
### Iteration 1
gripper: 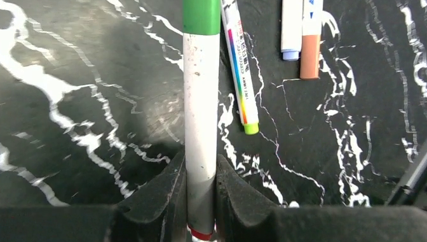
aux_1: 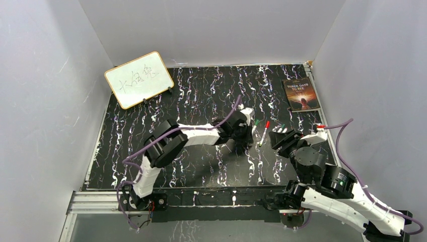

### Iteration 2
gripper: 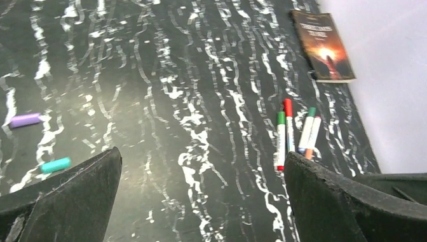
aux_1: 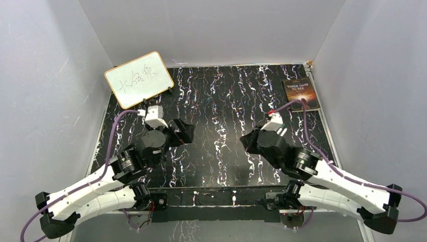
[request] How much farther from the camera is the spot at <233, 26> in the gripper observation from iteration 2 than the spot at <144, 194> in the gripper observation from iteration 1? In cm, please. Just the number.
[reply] 50.7
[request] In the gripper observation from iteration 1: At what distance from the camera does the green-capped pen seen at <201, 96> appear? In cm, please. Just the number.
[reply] 10.1
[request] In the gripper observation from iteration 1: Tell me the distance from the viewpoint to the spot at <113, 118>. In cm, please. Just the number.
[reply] 13.8
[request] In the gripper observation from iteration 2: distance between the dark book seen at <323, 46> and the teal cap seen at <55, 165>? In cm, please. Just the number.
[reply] 68.1
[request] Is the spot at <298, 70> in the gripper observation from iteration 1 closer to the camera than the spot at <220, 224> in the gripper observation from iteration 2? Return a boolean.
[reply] True
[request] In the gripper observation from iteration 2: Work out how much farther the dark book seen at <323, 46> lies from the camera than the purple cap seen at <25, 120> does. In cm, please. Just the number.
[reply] 41.3
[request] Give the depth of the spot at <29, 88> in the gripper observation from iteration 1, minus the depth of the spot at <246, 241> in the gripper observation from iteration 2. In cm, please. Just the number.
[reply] -30.6
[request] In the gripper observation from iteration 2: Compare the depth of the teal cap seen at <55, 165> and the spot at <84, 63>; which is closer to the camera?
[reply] teal cap seen at <55, 165>
